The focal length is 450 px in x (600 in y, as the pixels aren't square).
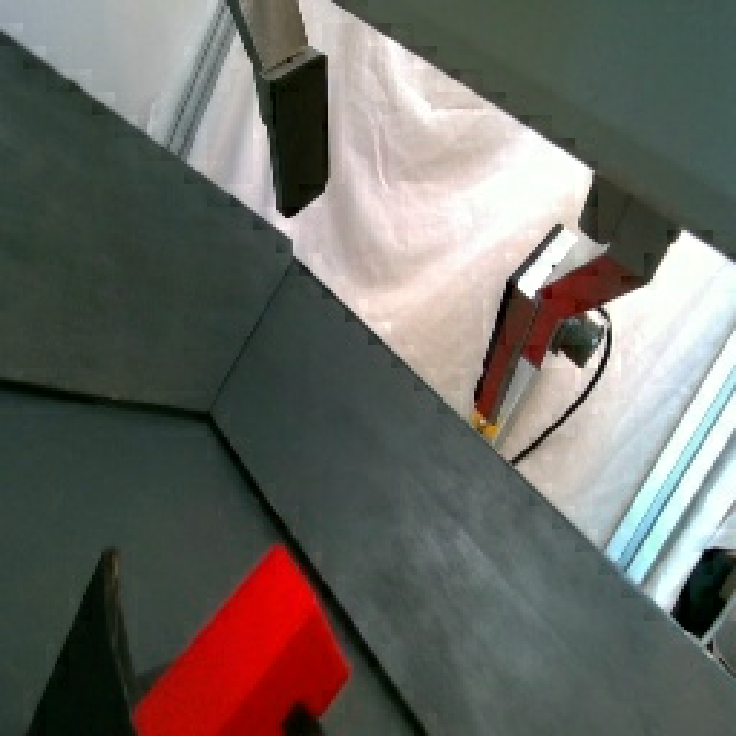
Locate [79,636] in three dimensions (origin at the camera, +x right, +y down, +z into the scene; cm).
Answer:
(-11.7, 8.4, 18.7)

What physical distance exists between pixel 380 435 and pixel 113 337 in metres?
0.261

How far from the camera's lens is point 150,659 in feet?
0.813

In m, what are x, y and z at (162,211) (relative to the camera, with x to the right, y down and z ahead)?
(-0.199, -0.121, 0.453)

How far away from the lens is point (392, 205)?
70.6cm

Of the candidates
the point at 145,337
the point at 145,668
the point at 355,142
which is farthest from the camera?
the point at 355,142

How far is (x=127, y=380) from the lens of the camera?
405mm

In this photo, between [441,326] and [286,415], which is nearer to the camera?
[286,415]

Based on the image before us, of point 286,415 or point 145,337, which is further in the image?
point 286,415

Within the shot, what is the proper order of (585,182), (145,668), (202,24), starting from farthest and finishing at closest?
(202,24) > (585,182) > (145,668)

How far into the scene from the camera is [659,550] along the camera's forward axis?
0.431m

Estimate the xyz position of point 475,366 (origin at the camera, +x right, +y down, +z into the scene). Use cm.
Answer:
(15.0, -0.4, 58.1)

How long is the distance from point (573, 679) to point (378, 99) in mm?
653

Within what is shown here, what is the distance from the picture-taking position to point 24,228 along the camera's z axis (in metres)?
0.344

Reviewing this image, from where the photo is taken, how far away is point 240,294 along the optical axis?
53.5cm

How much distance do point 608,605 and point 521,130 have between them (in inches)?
18.64

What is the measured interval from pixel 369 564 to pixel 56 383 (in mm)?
279

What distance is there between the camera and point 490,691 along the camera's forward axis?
342mm

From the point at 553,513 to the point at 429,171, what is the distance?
0.428 metres

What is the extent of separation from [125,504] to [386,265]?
0.467 meters

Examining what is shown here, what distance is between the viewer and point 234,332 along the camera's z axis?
52.2 cm

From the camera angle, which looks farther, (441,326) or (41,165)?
(441,326)

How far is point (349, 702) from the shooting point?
31.6 centimetres
